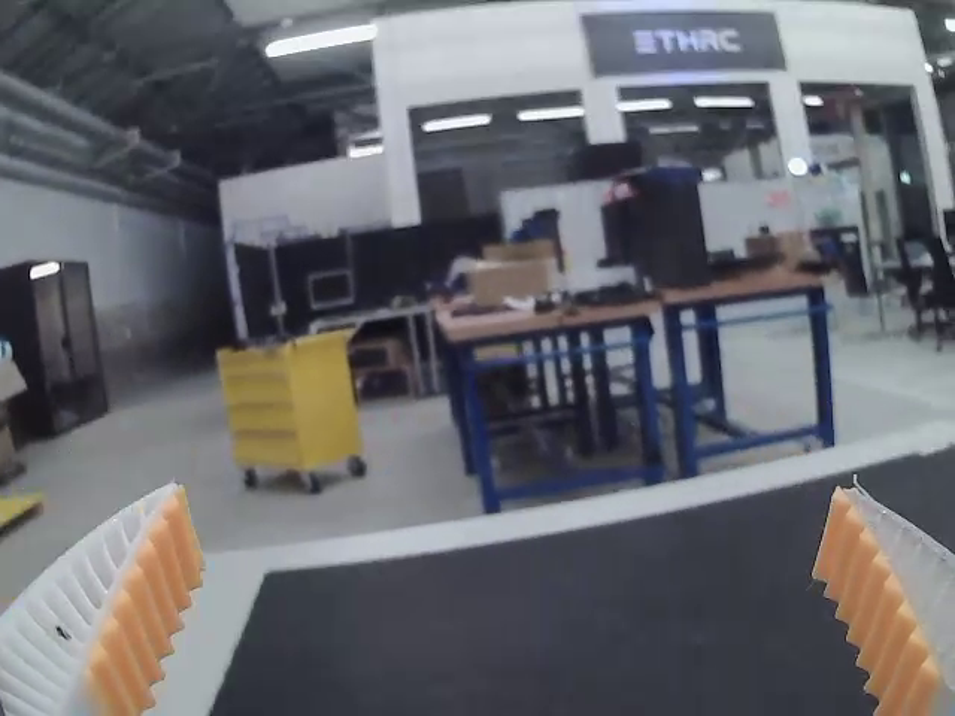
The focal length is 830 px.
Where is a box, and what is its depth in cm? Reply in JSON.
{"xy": [518, 279], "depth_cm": 406.0}
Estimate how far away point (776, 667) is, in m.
0.585
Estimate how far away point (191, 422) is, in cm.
745.8
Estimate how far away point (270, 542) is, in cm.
361.2
